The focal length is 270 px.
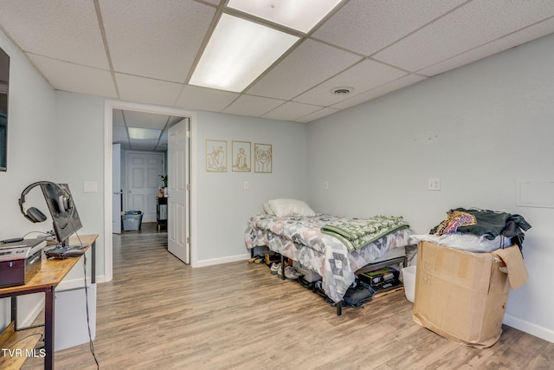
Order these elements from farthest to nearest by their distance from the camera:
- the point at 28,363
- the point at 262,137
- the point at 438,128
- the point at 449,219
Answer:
the point at 262,137 > the point at 438,128 > the point at 449,219 > the point at 28,363

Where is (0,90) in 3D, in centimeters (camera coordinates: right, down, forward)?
(-163, -56, 157)

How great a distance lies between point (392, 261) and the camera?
2.70 metres

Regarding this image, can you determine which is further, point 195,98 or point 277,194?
point 277,194

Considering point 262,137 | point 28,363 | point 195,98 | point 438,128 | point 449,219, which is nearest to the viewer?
point 28,363

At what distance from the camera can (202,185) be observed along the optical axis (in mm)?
3611

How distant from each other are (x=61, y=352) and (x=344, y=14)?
279 centimetres

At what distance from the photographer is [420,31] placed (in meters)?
1.74

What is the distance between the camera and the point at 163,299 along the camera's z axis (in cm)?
258

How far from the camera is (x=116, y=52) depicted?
1.99m

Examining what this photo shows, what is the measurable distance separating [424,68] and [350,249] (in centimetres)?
168

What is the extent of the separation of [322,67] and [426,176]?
4.77 feet

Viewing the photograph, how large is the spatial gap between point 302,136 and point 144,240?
12.0 feet

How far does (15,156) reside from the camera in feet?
6.19

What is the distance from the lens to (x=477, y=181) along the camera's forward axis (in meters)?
2.22

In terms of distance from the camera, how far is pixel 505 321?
2.06 meters

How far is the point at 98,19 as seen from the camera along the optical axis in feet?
5.25

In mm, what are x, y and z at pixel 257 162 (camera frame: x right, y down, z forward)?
(-292, -337, 4000)

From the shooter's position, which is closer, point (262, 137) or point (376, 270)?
point (376, 270)

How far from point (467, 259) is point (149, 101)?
3478mm

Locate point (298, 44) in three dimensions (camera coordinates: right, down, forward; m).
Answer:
(0.15, -1.00, 1.91)

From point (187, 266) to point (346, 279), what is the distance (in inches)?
88.9

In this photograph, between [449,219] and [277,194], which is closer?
[449,219]
